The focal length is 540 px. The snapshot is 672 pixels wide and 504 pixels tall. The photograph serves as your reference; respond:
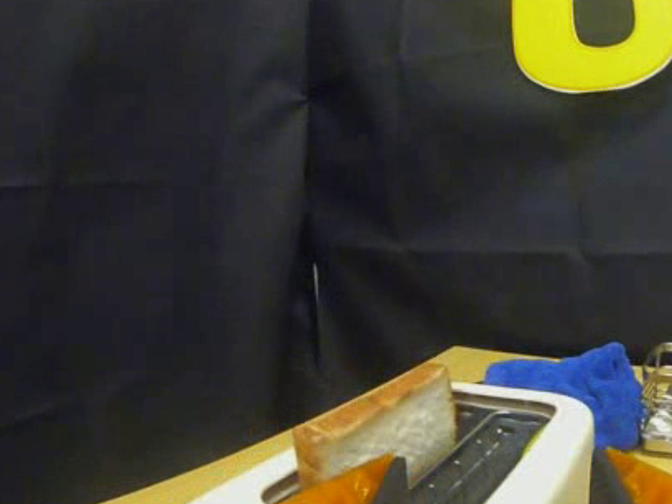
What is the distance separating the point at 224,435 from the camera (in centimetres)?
102.9

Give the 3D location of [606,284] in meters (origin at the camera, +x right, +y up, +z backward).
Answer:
(0.391, -0.056, -0.714)

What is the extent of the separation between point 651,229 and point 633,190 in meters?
0.072

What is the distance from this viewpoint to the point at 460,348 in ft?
2.881

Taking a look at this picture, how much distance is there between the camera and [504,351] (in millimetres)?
850

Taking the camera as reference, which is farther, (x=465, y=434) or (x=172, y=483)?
(x=172, y=483)

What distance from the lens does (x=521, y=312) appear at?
82.1 centimetres

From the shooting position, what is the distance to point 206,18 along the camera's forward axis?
94.3cm

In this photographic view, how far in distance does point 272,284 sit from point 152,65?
0.542 metres

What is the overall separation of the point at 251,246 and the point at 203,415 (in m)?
0.390

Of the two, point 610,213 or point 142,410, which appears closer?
point 610,213

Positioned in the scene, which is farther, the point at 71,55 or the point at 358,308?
the point at 358,308

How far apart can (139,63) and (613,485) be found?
98.4cm

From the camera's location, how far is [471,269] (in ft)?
2.876

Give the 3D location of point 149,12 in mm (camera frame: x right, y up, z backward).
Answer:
(-381, 483, -864)

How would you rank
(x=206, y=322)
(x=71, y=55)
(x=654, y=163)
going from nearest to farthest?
1. (x=654, y=163)
2. (x=71, y=55)
3. (x=206, y=322)

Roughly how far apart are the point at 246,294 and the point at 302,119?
42.4 centimetres

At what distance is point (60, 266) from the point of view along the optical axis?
2.682 ft

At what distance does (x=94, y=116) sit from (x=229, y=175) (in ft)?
0.992

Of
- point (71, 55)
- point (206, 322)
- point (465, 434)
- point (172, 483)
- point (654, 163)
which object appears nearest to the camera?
point (465, 434)

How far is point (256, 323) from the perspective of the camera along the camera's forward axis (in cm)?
107.9

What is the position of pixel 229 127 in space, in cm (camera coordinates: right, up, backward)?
(-21.7, 26.8, -101.2)

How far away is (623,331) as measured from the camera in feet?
2.301
